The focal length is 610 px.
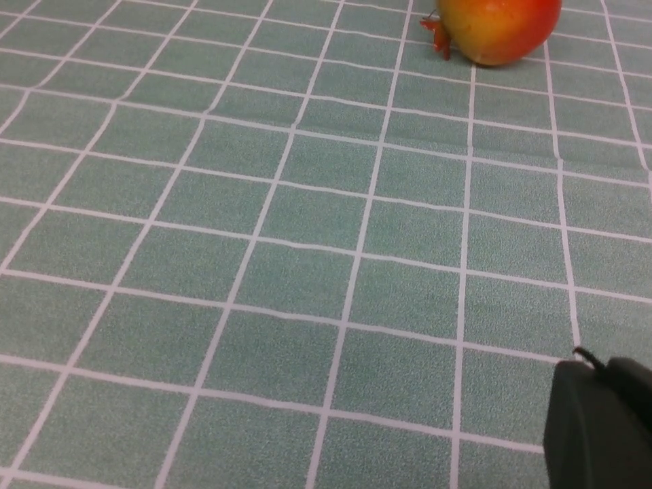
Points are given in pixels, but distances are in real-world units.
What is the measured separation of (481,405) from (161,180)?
0.187 metres

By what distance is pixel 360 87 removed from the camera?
0.373m

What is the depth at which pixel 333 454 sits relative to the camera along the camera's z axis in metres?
0.217

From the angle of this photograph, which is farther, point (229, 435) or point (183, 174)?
point (183, 174)

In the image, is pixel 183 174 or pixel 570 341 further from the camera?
pixel 183 174

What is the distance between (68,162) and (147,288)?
0.312ft

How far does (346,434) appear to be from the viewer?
22.2 centimetres

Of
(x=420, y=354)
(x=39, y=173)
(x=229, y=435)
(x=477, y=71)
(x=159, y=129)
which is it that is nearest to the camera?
(x=229, y=435)

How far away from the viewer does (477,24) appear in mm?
356

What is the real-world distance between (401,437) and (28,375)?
140mm

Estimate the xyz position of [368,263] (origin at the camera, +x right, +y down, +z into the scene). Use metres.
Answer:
(0.019, 0.009, 0.278)

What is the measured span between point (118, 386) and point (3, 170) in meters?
0.141

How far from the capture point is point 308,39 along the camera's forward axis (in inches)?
16.11

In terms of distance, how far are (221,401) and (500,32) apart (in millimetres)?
263

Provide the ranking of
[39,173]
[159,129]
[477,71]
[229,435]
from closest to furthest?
[229,435]
[39,173]
[159,129]
[477,71]

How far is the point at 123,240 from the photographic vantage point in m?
0.283

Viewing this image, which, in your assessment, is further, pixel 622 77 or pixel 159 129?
pixel 622 77

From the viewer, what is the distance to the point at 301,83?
1.227ft

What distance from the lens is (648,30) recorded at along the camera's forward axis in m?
0.439

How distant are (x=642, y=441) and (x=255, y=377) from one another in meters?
0.173

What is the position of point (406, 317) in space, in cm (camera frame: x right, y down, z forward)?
(3.4, 3.1, 25.9)

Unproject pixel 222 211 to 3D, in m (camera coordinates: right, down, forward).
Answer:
(-0.050, -0.016, 0.298)

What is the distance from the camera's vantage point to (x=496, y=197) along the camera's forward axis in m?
0.311
